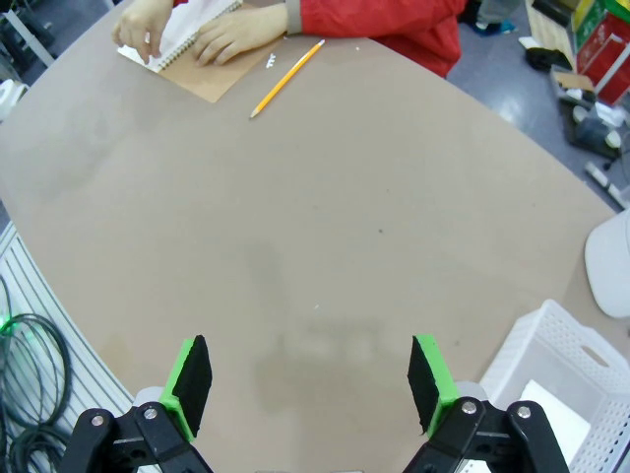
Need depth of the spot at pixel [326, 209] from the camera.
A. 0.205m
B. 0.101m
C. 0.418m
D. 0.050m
C. 0.418m
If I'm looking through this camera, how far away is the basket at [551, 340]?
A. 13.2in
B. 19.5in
A. 13.2in
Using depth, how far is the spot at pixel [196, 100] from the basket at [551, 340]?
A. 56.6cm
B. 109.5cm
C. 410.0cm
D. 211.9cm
A. 56.6cm
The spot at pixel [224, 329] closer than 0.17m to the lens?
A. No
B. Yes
A. No
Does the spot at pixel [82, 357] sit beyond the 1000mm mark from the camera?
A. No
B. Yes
A. No
